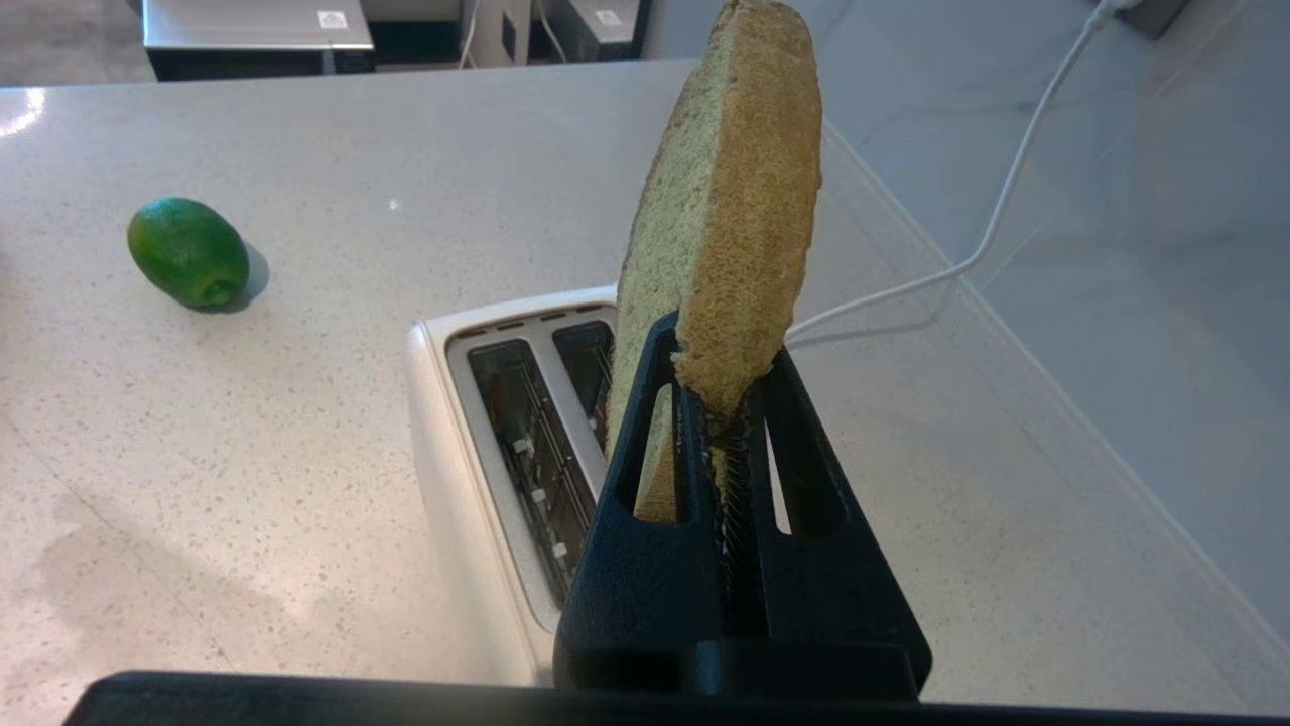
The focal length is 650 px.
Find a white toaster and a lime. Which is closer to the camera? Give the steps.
White toaster: pixel (475, 422), depth ~ 28.3 cm
Lime: pixel (188, 250), depth ~ 42.8 cm
Comparison: 28.3 < 42.8
Closer to the camera: white toaster
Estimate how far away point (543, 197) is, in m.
0.612
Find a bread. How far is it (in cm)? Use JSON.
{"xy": [721, 211], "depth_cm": 8.7}
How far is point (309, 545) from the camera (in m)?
0.389
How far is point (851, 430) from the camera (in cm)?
53.6
